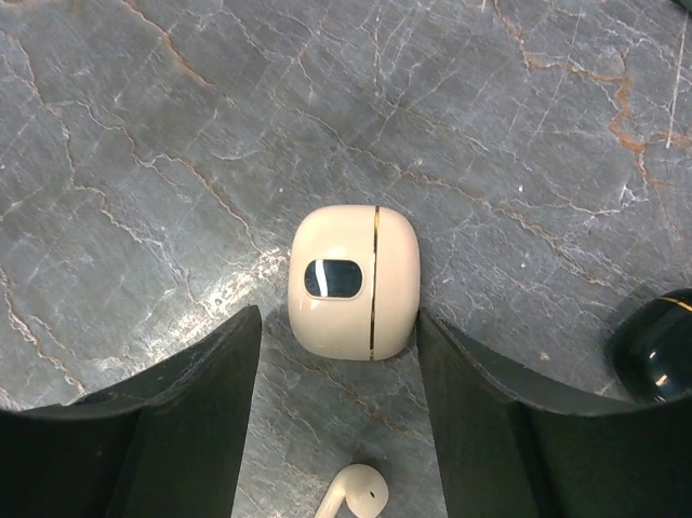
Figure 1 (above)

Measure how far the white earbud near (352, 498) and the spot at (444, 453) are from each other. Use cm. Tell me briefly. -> They're about 4.8 cm apart.
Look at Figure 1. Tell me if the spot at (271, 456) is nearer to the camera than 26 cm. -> yes
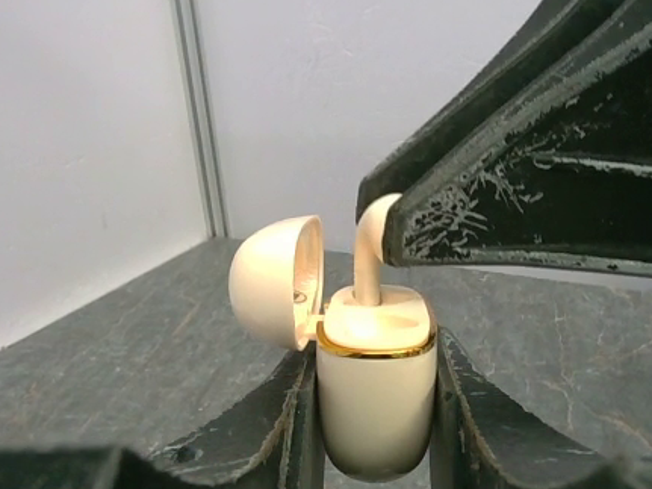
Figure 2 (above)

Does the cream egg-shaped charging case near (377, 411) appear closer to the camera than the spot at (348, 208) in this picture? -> yes
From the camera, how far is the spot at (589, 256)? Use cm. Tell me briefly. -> Close to 13.1 cm.
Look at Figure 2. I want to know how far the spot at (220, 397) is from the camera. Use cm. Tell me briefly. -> It's roughly 58.3 cm from the lens.
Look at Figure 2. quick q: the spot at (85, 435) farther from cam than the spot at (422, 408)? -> yes
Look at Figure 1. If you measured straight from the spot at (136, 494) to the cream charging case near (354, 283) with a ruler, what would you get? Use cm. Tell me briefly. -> Around 8.5 cm.
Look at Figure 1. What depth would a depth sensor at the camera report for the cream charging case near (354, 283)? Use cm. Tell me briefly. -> Its depth is about 13.6 cm.
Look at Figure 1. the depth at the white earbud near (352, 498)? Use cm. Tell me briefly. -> I'd say 14.1 cm.
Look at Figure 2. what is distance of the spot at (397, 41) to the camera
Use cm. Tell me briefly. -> 80.1 cm, roughly.
